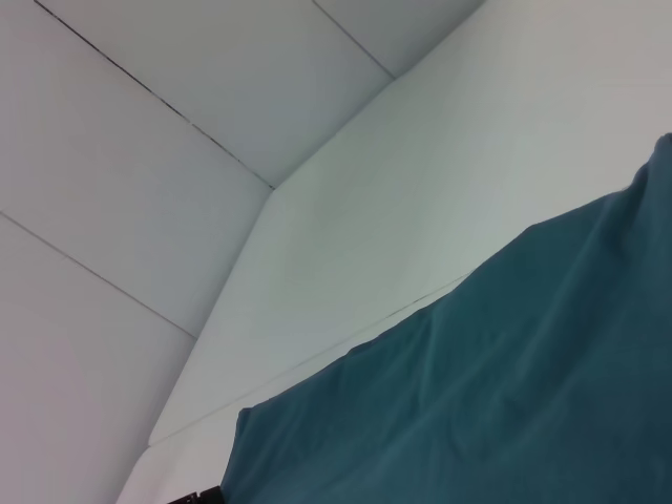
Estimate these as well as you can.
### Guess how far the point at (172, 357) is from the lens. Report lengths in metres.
1.090 m

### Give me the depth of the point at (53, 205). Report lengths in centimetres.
104.5 cm

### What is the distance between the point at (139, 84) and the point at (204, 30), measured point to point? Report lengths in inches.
7.9 in

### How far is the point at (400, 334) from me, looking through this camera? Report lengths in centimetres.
53.6 cm

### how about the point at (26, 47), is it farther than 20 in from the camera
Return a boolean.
true

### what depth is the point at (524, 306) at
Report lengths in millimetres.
421 mm

